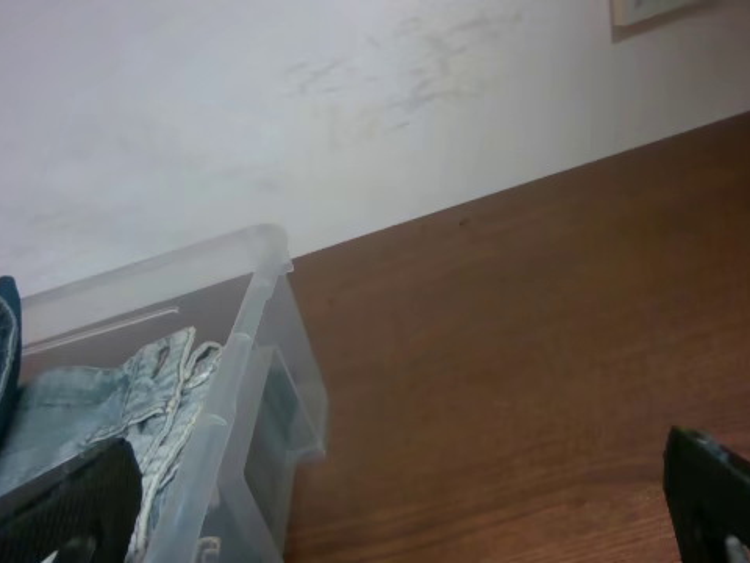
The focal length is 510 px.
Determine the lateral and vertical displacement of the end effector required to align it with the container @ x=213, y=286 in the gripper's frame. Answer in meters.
It's 0.117 metres left and 0.079 metres down in the gripper's frame.

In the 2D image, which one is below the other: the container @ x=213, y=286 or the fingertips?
The fingertips appear below the container @ x=213, y=286 in the 2D image.

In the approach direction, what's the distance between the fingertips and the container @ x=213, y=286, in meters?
Looks like 0.245 metres.

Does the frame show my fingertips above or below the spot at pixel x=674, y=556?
The fingertips appear above the spot at pixel x=674, y=556 in the frame.

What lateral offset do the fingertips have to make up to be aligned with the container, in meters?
Something like 0.117 metres left.

